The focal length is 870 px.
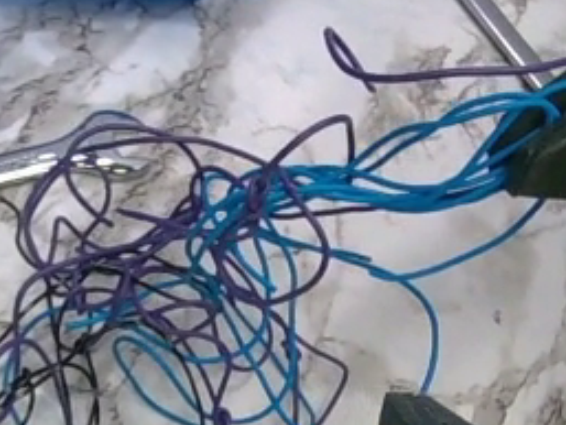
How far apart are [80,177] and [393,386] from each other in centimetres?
14.5

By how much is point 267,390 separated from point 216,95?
0.133 m

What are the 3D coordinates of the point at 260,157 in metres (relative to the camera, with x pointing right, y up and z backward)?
(-0.010, 0.022, -0.369)

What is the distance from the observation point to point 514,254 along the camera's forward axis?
0.410 metres

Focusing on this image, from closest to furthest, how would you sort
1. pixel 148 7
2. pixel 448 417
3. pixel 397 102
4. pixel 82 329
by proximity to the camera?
1. pixel 448 417
2. pixel 82 329
3. pixel 148 7
4. pixel 397 102

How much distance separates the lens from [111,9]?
0.373 m

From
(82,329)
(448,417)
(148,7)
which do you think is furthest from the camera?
(148,7)

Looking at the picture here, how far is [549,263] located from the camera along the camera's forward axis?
16.46 inches

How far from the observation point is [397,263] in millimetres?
374

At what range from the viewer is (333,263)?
1.172 feet

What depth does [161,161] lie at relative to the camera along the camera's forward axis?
343mm

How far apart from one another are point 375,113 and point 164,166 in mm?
119

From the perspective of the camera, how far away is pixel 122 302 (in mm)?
298

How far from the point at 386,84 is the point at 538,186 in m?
0.220

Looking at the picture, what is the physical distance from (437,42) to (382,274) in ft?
0.512

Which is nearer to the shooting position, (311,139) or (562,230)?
(311,139)

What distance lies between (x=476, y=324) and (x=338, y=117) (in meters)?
0.109

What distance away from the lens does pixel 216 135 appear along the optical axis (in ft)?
1.192

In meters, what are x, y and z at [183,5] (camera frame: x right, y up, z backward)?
(-0.045, 0.091, -0.394)

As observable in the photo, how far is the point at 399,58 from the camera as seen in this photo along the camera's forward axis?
44.6cm

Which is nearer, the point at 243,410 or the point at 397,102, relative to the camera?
the point at 243,410

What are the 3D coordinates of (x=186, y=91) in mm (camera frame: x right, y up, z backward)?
(-41, 50, -369)
